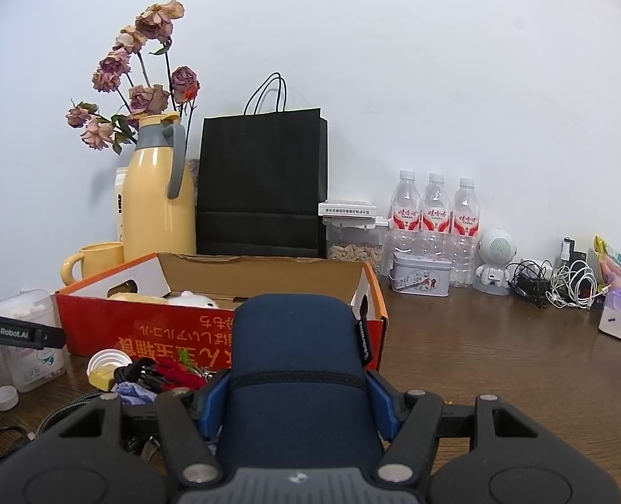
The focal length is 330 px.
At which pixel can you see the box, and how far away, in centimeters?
(143,328), 26.0 centimeters

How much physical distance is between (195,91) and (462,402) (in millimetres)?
585

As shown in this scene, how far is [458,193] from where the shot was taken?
63.4 cm

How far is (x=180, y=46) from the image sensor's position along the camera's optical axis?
71.0 cm

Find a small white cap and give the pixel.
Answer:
(5,397)

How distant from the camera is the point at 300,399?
0.096 m

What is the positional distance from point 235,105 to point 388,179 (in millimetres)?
390

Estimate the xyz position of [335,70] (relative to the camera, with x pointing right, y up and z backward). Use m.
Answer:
(0.057, 0.408, -0.661)

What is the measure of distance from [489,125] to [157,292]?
72.8 centimetres

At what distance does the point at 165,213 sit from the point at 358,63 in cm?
51.4

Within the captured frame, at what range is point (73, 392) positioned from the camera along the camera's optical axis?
0.714ft

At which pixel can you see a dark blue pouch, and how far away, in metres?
[294,342], 0.116 metres

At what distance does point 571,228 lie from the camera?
60.5 centimetres

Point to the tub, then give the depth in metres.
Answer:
(27, 308), 0.208 metres

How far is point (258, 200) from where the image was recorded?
625 millimetres

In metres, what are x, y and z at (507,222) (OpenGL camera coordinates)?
(0.433, 0.079, -0.641)

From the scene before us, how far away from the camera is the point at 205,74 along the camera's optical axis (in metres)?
0.713

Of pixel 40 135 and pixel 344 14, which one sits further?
pixel 40 135

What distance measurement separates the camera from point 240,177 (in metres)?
0.629

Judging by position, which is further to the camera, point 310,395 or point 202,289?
point 202,289
